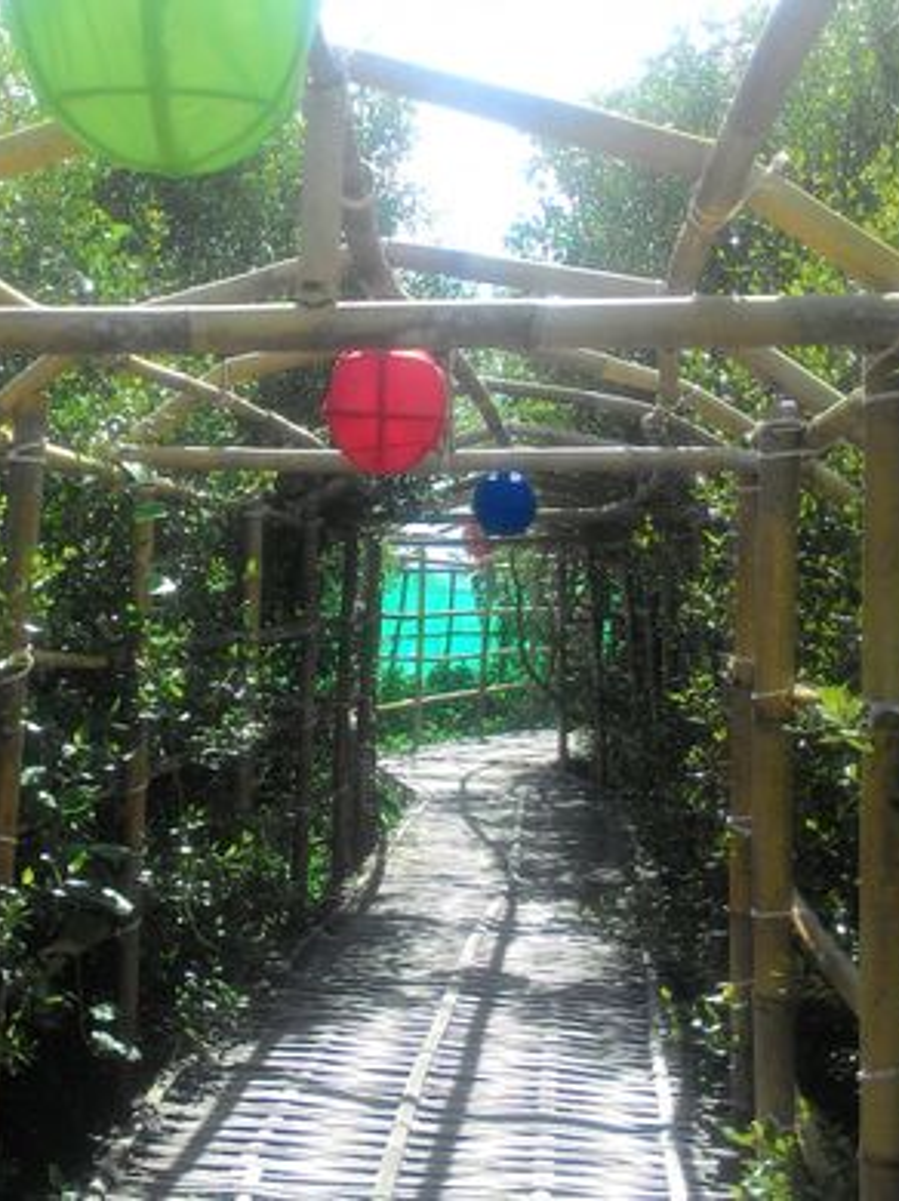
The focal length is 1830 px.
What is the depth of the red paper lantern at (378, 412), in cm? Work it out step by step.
Edges: (386, 348), (386, 477)
True size ≈ 29.5 cm
Size in pixels = 477 - 348 = 129 px
Depth = focal length * true size / size in pixels = 1830 * 29.5 / 129 = 418.5 cm
